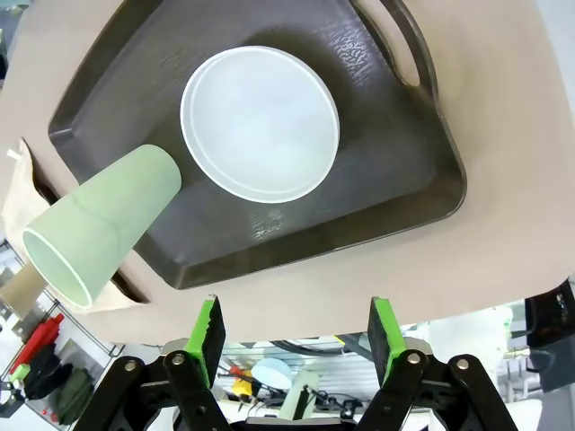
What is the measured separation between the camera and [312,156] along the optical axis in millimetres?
246

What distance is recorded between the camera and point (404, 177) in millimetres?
257

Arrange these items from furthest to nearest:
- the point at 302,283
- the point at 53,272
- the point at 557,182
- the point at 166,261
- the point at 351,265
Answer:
the point at 166,261, the point at 302,283, the point at 351,265, the point at 53,272, the point at 557,182

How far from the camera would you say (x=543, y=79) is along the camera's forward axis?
17.1 centimetres

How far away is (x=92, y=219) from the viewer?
0.725 feet

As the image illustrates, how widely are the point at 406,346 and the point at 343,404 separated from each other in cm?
91.9

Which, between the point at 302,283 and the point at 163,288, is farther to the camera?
the point at 163,288

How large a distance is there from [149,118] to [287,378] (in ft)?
2.38

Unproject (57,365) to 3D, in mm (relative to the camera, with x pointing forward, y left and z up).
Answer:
(2911, 2726, -1701)

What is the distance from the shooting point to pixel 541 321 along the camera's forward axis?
471 millimetres

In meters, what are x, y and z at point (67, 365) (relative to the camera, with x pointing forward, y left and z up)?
(3.091, 2.708, -1.755)

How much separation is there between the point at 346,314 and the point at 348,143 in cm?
22.9

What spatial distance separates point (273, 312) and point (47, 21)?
481 mm

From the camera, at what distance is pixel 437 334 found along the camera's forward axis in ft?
1.64

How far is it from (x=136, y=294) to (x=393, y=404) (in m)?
0.57

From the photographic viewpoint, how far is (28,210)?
1.663 feet

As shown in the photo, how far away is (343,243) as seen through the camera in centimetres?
28.9

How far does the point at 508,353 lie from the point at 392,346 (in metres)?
0.55

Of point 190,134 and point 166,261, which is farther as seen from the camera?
point 166,261

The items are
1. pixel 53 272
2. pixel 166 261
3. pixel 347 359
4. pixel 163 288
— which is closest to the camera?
pixel 53 272

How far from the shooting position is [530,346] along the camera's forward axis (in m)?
0.46

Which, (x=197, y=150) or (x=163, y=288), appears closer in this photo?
(x=197, y=150)

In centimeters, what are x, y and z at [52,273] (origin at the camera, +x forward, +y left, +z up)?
(24.5, 21.8, -4.8)
